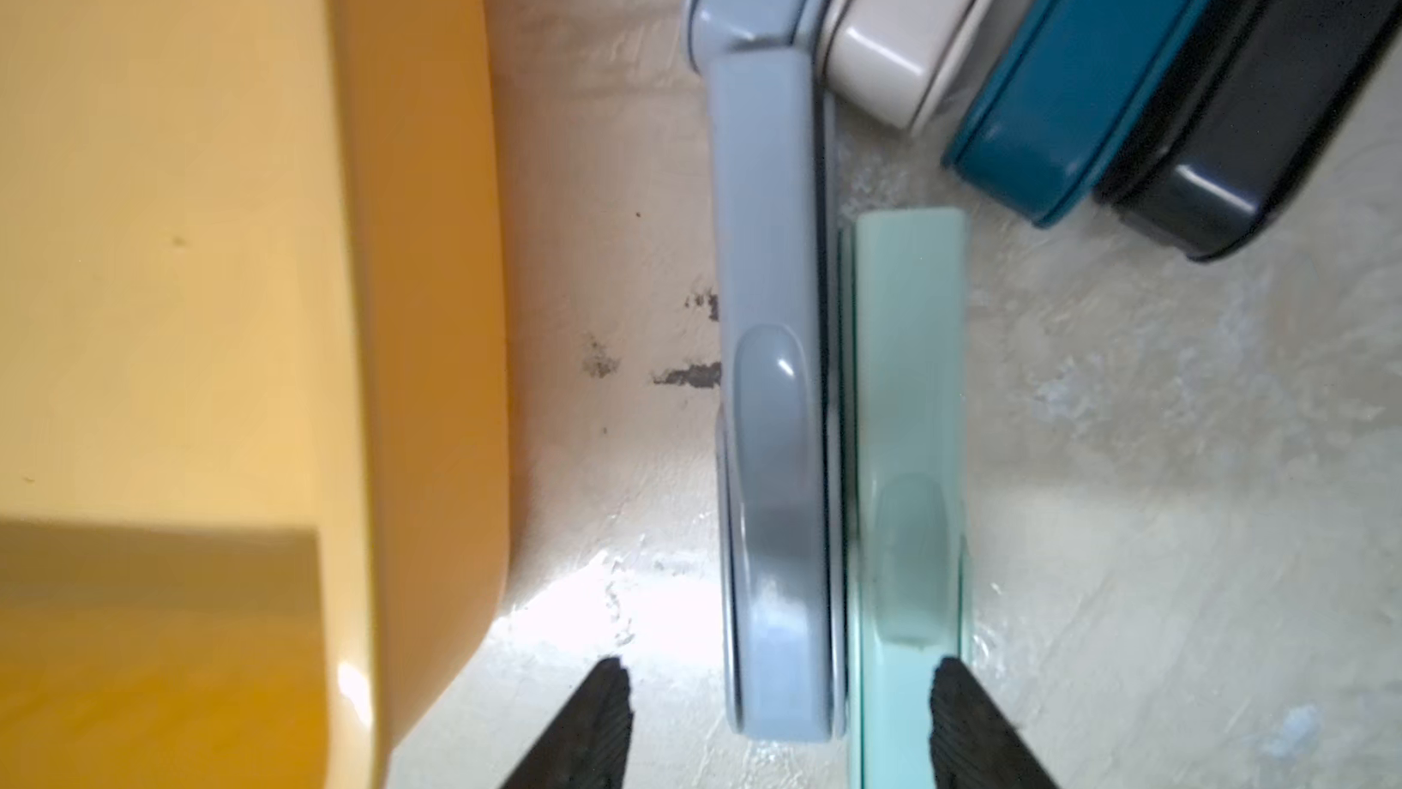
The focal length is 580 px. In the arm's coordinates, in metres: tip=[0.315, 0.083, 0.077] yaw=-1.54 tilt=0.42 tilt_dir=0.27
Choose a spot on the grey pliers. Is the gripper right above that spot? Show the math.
Grey pliers: pixel (772, 403)
Going straight down, the gripper lands at: (798, 622)
Offset right in the picture ~ -0.006 m
Offset up in the picture ~ 0.045 m
Picture right, in the arm's axes = (cos(yaw), sin(yaw)) = (cos(-1.54), sin(-1.54)) = (0.031, -1.000)
Picture up, in the arm's axes = (-sin(yaw), cos(yaw)) = (1.000, 0.031)
Move = offset right * picture right + offset up * picture up = -0.006 * (0.031, -1.000) + 0.045 * (1.000, 0.031) = (0.045, 0.007) m
New position = tip + move = (0.315, 0.083) + (0.045, 0.007) = (0.360, 0.090) m
Distance to move = sqrt(0.045**2 + 0.007**2) = 0.046 m
Lined up (within 0.02 m)? 0.046 >= 0.02, so no
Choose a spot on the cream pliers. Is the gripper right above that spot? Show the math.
Cream pliers: pixel (911, 22)
Going straight down, the gripper lands at: (798, 622)
Offset right in the picture ~ 0.021 m
Offset up in the picture ~ 0.113 m
Picture right, in the arm's axes = (cos(yaw), sin(yaw)) = (cos(-1.54), sin(-1.54)) = (0.031, -1.000)
Picture up, in the arm's axes = (-sin(yaw), cos(yaw)) = (1.000, 0.031)
Move = offset right * picture right + offset up * picture up = 0.021 * (0.031, -1.000) + 0.113 * (1.000, 0.031) = (0.114, -0.017) m
New position = tip + move = (0.315, 0.083) + (0.114, -0.017) = (0.429, 0.066) m
Distance to move = sqrt(0.114**2 + (-0.017)**2) = 0.115 m
Lined up (within 0.02 m)? 0.115 >= 0.02, so no
